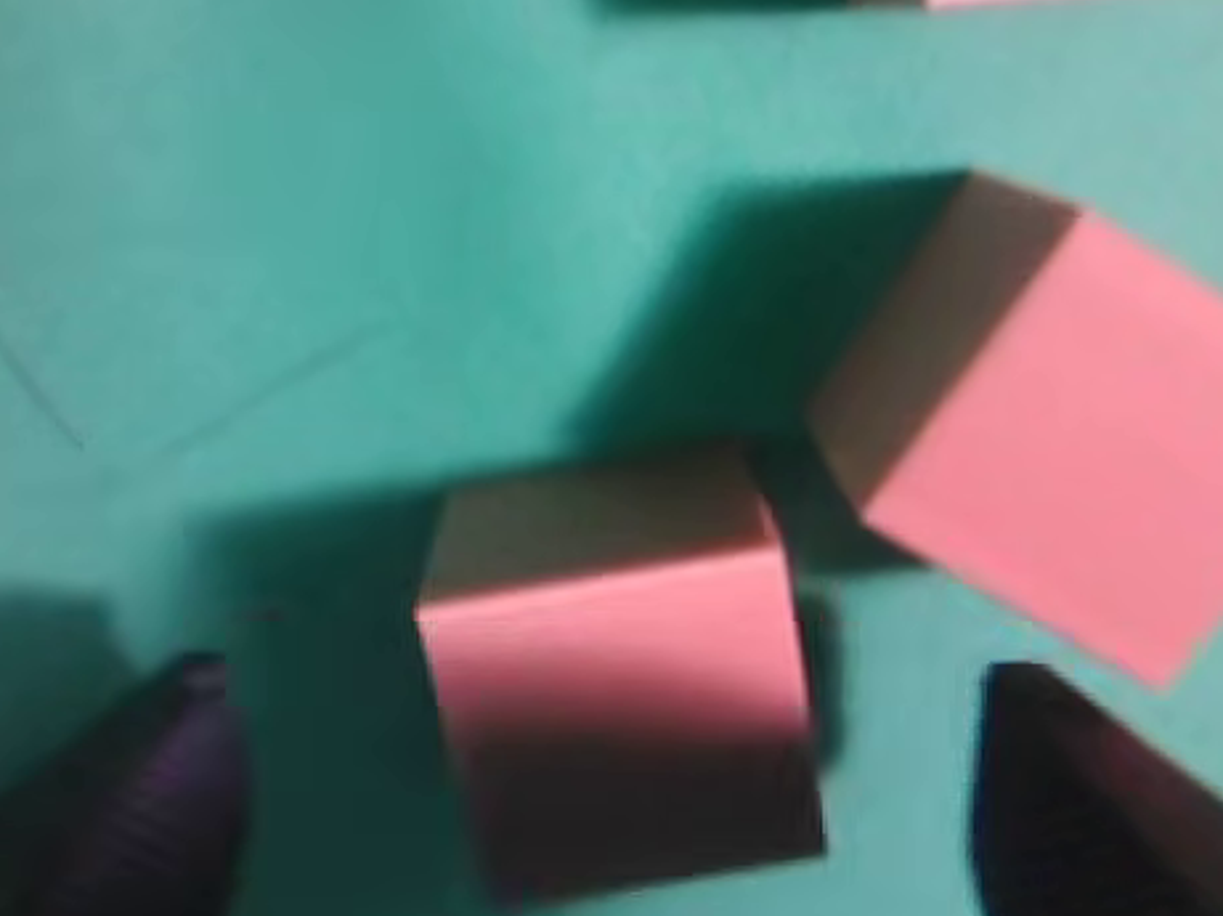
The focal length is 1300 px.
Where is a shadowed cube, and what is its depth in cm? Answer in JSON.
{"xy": [603, 606], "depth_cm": 10.6}
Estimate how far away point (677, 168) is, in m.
0.127
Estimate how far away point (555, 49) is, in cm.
12.3
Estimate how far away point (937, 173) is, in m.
0.127
